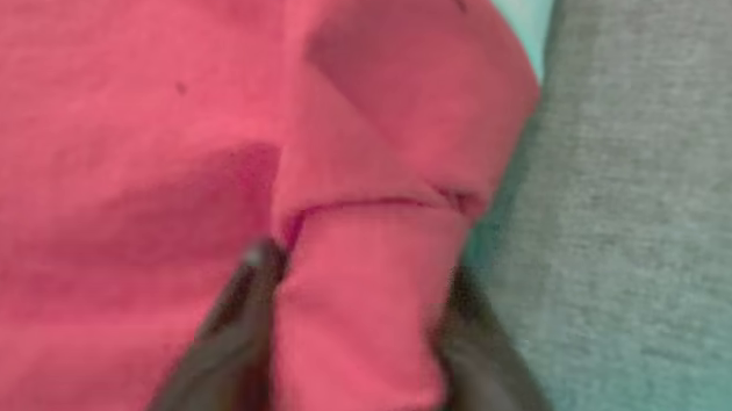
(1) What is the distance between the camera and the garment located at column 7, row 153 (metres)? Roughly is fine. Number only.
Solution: 0.11
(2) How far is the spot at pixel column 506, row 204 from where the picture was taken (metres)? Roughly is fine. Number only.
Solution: 0.10
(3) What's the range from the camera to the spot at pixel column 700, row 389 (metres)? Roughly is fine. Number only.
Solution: 0.08
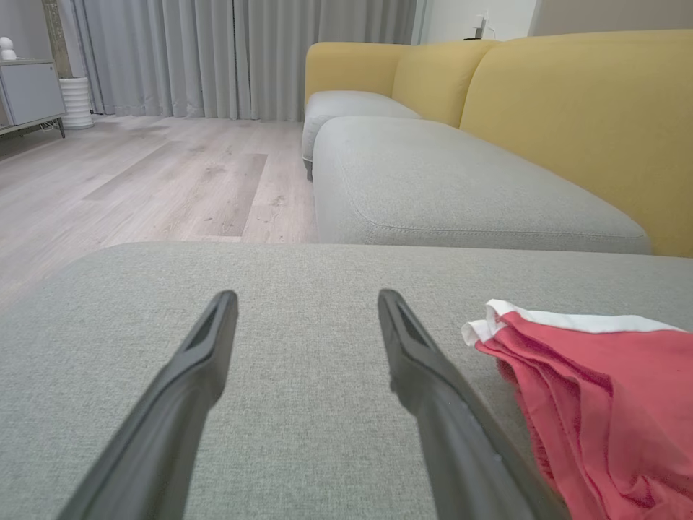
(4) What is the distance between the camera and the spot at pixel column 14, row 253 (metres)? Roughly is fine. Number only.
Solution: 0.99
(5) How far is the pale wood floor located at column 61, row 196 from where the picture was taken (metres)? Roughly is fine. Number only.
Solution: 1.41
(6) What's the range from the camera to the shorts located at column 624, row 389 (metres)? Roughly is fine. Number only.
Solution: 0.16
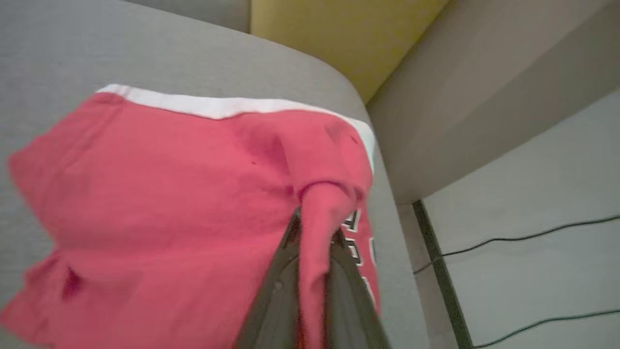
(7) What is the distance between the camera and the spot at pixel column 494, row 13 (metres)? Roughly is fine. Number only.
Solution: 0.36
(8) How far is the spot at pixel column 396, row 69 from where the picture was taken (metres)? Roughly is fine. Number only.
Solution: 0.53
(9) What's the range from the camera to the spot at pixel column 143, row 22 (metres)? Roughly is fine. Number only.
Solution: 0.28
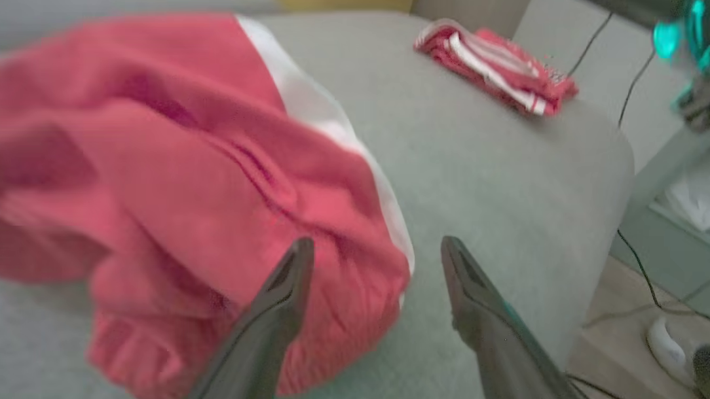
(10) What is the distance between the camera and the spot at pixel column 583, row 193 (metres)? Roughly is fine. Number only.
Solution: 0.29
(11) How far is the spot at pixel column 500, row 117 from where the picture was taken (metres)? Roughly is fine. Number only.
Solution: 0.35
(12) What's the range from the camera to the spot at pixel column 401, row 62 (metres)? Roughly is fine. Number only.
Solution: 0.40
